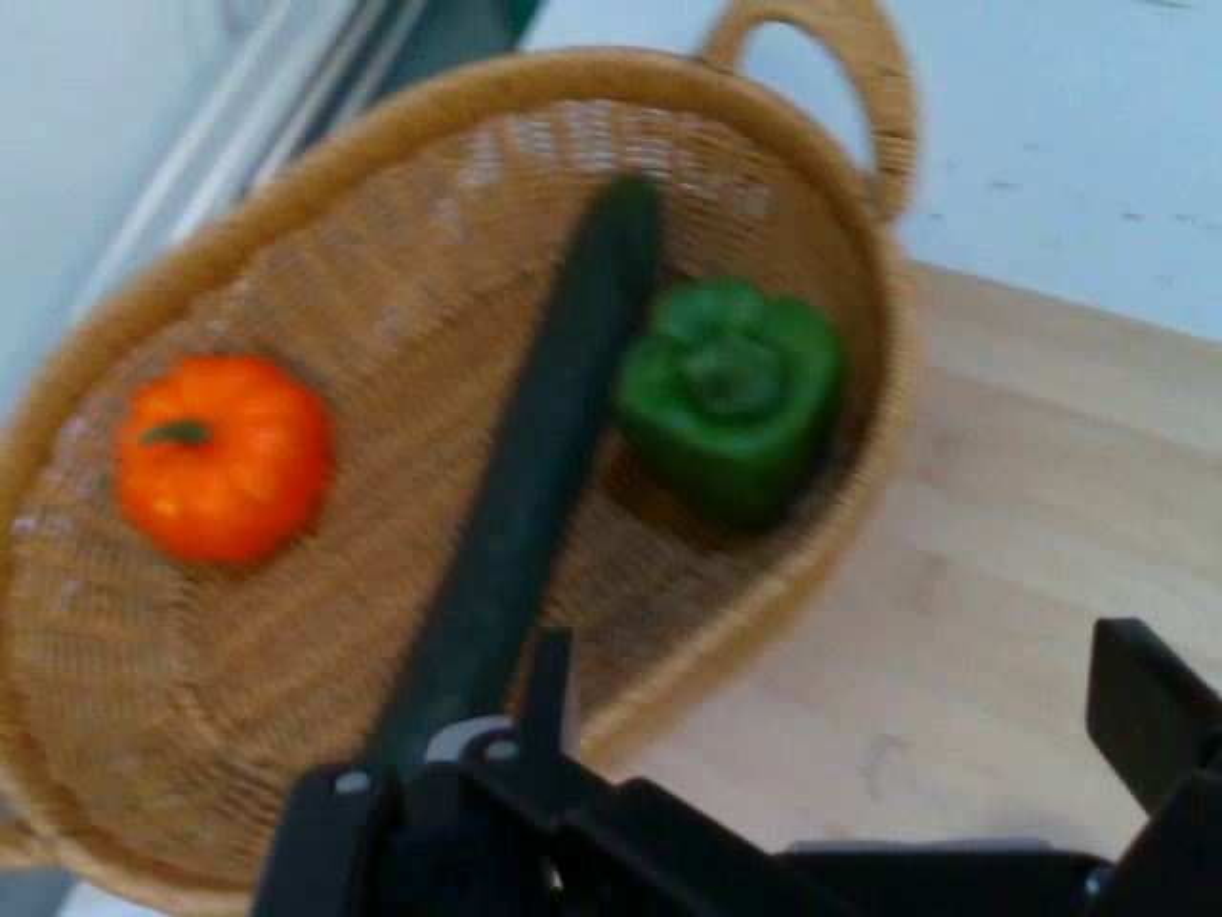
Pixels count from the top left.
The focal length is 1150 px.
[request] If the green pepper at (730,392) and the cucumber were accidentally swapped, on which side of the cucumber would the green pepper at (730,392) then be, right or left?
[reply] left
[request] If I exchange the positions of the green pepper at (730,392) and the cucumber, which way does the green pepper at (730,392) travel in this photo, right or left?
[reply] left
